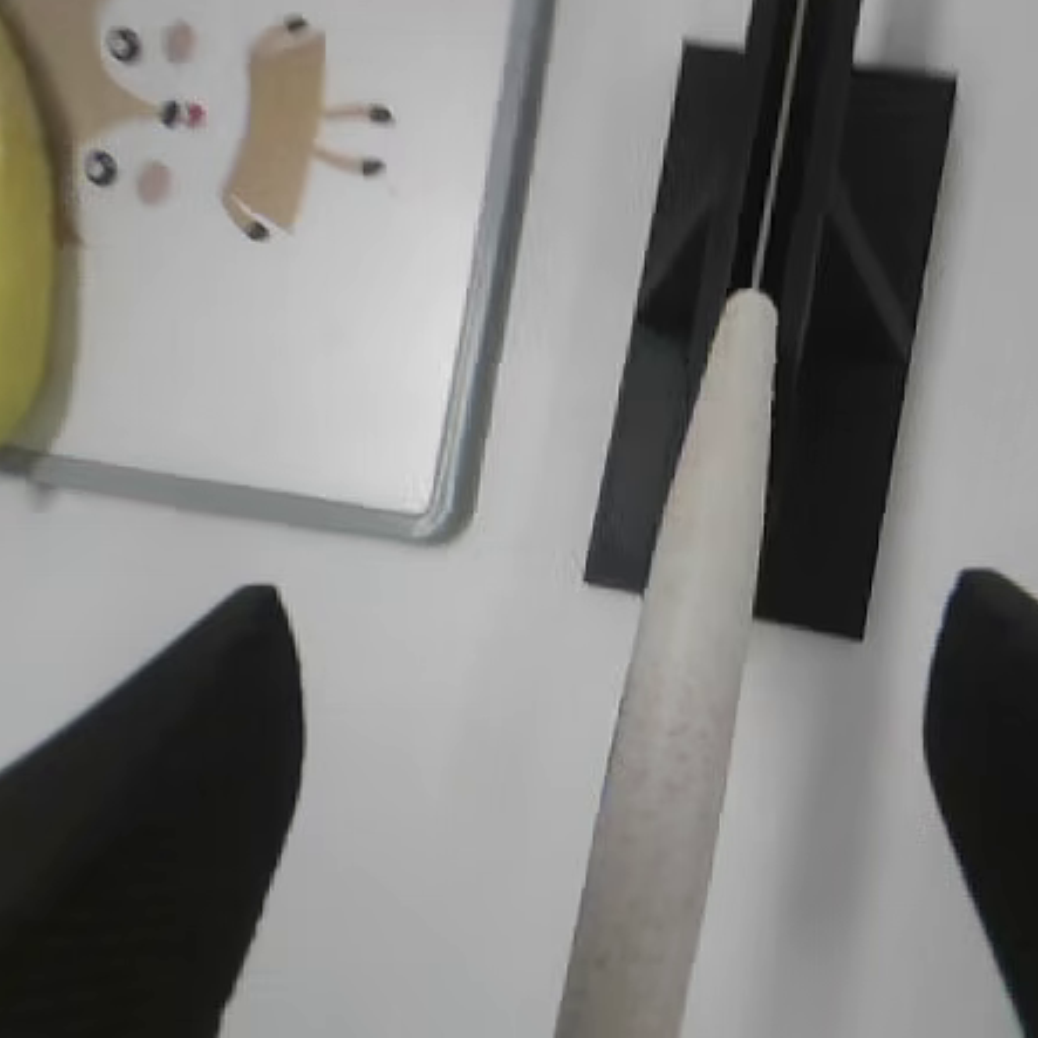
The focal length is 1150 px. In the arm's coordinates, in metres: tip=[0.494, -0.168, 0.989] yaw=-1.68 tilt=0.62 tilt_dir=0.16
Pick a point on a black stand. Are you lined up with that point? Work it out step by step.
Black stand: at (861, 265)
Where the gripper would land if lowered straight down: (683, 658)
Gap right in the picture: about 0.033 m
Gap up in the picture: about 0.083 m
Picture right, in the arm's axes = (cos(yaw), sin(yaw)) = (cos(-1.68), sin(-1.68)) = (-0.109, -0.994)
Picture up, in the arm's axes = (-sin(yaw), cos(yaw)) = (0.994, -0.109)
Move = gap right * picture right + gap up * picture up = 0.033 * (-0.109, -0.994) + 0.083 * (0.994, -0.109) = (0.079, -0.042) m
Target = tip + move = (0.494, -0.168) + (0.079, -0.042) = (0.573, -0.210) m
Length of the move = sqrt(0.079^2 + (-0.042)^2) = 0.089 m
Lined up (within 0.02 m)? 0.089 >= 0.02, so no
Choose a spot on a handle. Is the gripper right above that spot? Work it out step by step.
Handle: at (685, 713)
Where the gripper would land if lowered straight down: (683, 658)
Gap right in the picture: about 0.000 m
Gap up in the picture: about -0.009 m
Picture right, in the arm's axes = (cos(yaw), sin(yaw)) = (cos(-1.68), sin(-1.68)) = (-0.109, -0.994)
Picture up, in the arm's axes = (-sin(yaw), cos(yaw)) = (0.994, -0.109)
Move = gap right * picture right + gap up * picture up = 0.000 * (-0.109, -0.994) + (-0.009) * (0.994, -0.109) = (-0.009, 0.001) m
Target = tip + move = (0.494, -0.168) + (-0.009, 0.001) = (0.485, -0.167) m
Length of the move = sqrt((-0.009)^2 + 0.001^2) = 0.009 m
Lined up (within 0.02 m)? 0.009 < 0.02, so yes
